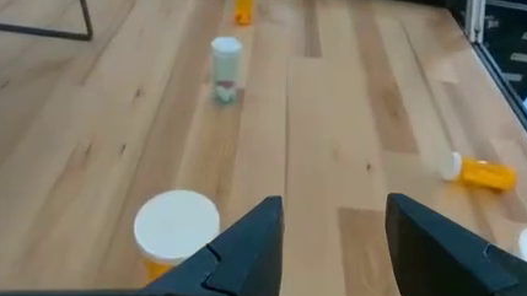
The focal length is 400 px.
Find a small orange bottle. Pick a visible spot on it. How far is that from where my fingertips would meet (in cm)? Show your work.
Where the fingertips would meet: pixel (334, 213), depth: about 11.0 cm
Small orange bottle: pixel (469, 171), depth: about 36.5 cm
Ahead = object depth - fingertip depth = 36.5 - 11.0 = 25.5 cm
Right of the fingertips: about 14.8 cm
Down from the fingertips: about 0.6 cm
Straight-line distance = sqrt(ahead^2 + right^2 + down^2) = sqrt(25.5^2 + 14.8^2 + 0.6^2) = 29.5 cm
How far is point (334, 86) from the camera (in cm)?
45.8
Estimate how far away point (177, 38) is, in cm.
47.4
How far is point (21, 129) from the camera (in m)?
0.335
